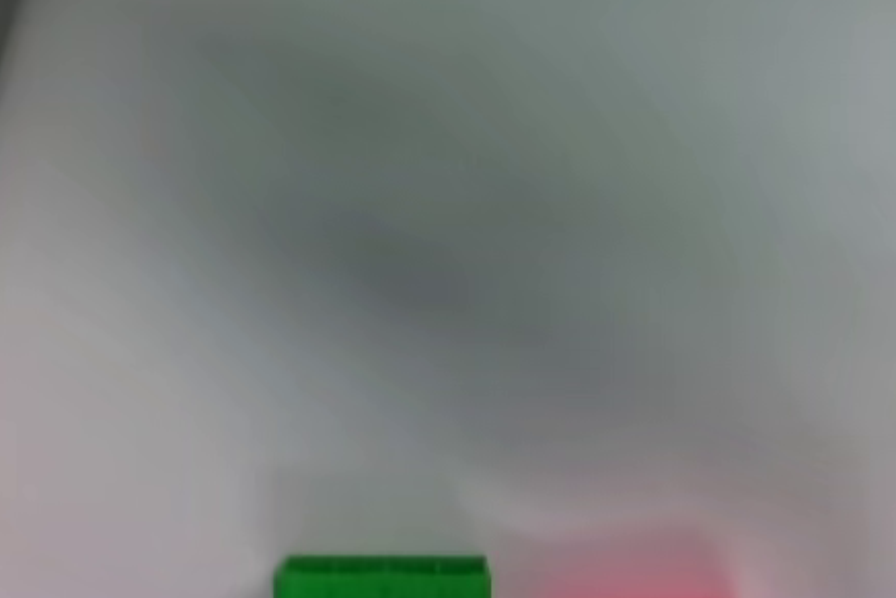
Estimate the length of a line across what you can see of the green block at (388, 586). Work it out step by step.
Physical size ≈ 3.2 cm
Opposite edges: (274, 586), (490, 586)
Size in the image = 490 - 274 = 216 px
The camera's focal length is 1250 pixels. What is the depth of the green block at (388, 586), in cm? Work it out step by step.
Distance from the camera = focal length * physical size / size in the image = 1250 * 3.2 / 216 = 18.5 cm
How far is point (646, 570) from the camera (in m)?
0.197
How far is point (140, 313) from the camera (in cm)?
20.4
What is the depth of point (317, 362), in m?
0.202
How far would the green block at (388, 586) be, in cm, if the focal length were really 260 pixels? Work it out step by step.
Distance from the camera = focal length * physical size / size in the image = 260 * 3.2 / 216 = 3.9 cm
